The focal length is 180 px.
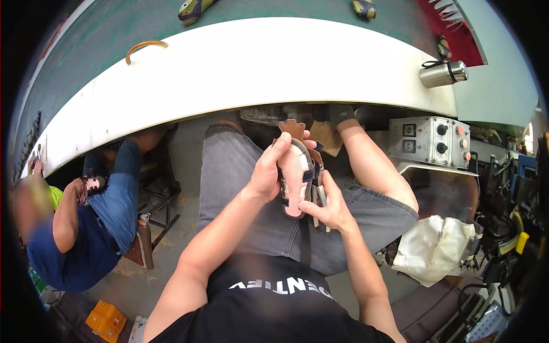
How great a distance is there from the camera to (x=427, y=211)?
493 millimetres

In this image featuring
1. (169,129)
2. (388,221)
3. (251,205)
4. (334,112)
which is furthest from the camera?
(169,129)

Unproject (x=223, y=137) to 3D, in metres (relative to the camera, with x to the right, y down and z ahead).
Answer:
(-0.146, -0.098, 0.422)

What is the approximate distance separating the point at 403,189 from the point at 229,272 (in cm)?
45.9

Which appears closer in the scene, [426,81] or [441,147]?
[426,81]

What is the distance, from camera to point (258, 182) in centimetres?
29.2

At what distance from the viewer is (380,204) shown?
39.6 centimetres

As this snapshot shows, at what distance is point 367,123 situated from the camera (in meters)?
1.149

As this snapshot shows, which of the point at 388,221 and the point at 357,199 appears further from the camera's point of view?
the point at 357,199

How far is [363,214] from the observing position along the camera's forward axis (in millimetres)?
402

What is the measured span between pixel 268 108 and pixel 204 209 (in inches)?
29.25

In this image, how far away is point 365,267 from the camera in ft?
1.038

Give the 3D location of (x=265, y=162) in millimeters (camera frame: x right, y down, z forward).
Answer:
(-24, -23, 278)

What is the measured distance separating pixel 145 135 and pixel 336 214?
0.837 m

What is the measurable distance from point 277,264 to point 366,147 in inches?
15.10

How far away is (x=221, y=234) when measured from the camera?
29.8 centimetres

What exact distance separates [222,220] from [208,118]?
37.94 inches

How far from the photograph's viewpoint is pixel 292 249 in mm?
378

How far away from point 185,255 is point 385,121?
4.576 ft

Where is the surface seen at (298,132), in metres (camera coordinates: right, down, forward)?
(0.030, -0.077, 0.299)

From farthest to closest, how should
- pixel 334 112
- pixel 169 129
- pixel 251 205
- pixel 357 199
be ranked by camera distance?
pixel 169 129
pixel 334 112
pixel 357 199
pixel 251 205

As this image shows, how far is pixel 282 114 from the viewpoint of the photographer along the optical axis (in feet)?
3.253
